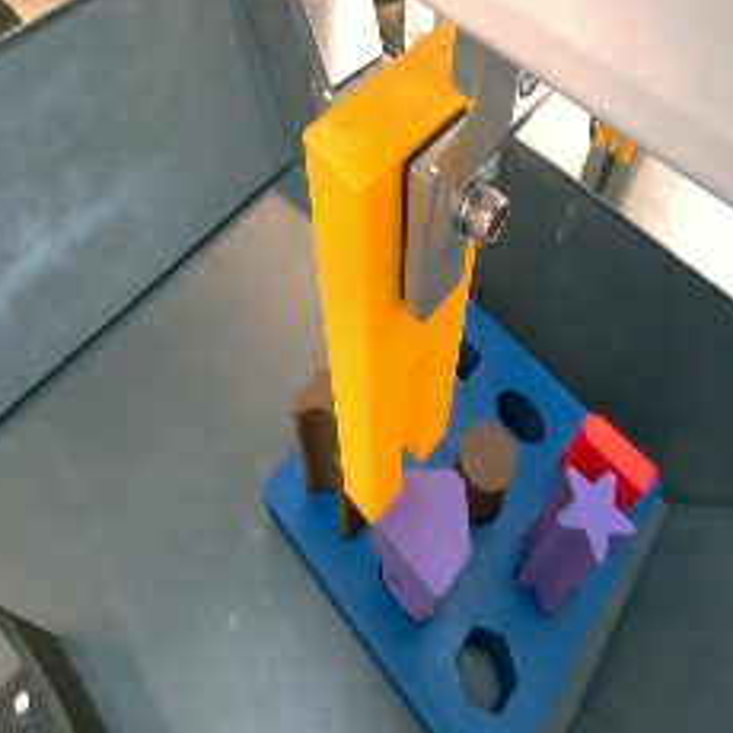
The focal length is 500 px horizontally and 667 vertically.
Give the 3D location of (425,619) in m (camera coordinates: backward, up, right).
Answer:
(-0.340, -0.129, 0.040)

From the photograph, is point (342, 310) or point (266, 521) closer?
point (342, 310)

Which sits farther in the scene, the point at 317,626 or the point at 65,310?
the point at 65,310

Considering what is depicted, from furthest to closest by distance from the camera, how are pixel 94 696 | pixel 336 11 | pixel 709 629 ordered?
pixel 94 696, pixel 709 629, pixel 336 11

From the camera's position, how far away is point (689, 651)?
1.151 feet

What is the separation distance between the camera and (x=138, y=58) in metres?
0.512

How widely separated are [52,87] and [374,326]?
48.8 cm

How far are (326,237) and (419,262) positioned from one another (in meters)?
0.025

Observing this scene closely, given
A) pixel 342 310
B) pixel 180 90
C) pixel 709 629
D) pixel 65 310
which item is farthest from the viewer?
pixel 180 90

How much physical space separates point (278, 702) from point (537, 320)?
1.093 ft

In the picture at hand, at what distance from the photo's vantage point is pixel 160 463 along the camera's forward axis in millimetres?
456

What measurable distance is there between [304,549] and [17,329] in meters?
0.327

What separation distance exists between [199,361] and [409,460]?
232 millimetres

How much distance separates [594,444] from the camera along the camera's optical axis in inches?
13.99

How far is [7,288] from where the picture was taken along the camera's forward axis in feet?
1.527

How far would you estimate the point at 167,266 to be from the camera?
53.8 cm

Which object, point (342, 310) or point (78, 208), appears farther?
point (78, 208)

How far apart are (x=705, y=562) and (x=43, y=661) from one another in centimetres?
49.1

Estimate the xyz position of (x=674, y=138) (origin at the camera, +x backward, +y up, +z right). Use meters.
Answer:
(-0.063, 0.022, 0.040)

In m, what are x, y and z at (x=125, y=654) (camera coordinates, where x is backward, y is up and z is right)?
(-0.393, -0.169, -0.188)

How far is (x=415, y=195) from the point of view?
0.377 feet

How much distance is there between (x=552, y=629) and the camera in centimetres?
35.3

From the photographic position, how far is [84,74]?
48.8cm
